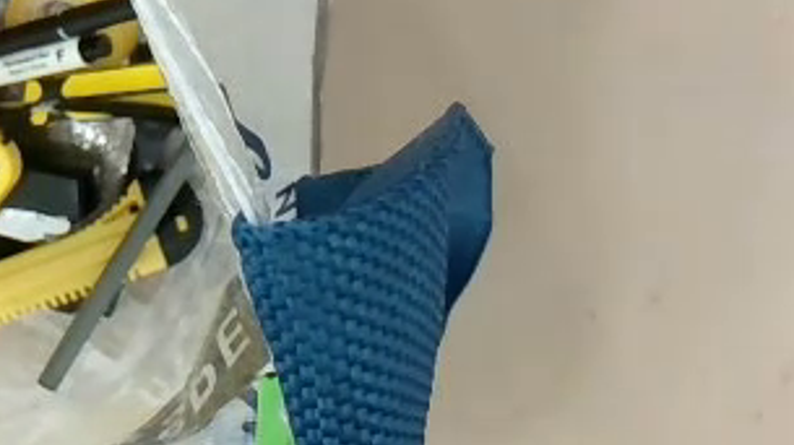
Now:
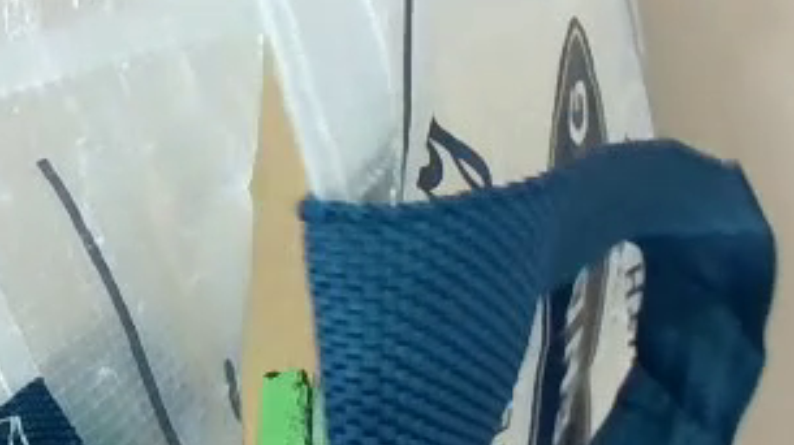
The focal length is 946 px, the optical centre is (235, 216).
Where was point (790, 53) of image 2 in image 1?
out of view
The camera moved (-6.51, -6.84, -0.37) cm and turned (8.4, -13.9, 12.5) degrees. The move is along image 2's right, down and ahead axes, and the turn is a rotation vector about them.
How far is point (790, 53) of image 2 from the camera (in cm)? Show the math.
In image 1: out of view, so can't triangulate
Estimated depth: about 30.7 cm
